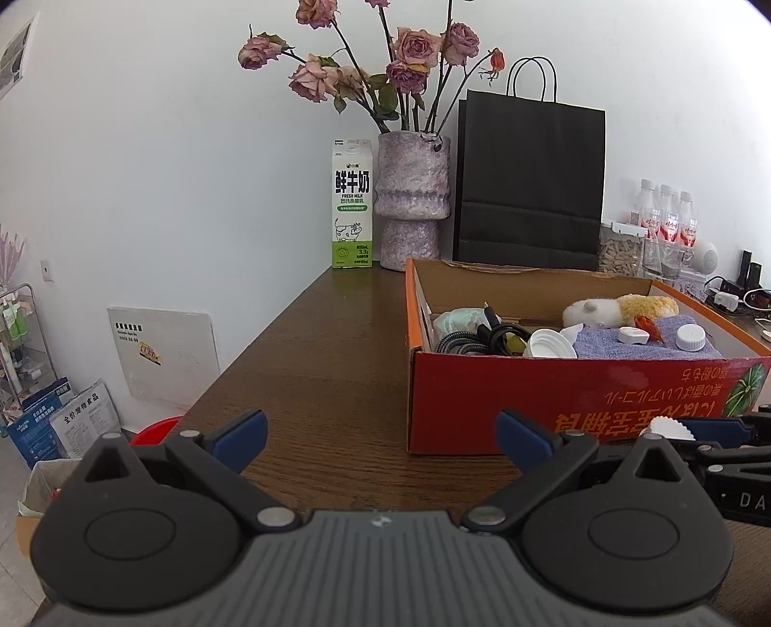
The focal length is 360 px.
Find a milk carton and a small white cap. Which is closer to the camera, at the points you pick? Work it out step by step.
Milk carton: pixel (352, 155), depth: about 57.4 cm
Small white cap: pixel (692, 338), depth: about 21.9 cm
Compare the depths: 21.9 < 57.4
Closer to the camera: small white cap
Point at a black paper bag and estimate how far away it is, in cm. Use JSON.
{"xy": [531, 159], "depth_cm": 52.3}
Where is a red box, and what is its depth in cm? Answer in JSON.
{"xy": [611, 399], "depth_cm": 18.2}
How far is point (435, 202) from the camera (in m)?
0.568
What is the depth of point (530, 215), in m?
0.553
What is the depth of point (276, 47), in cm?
43.2
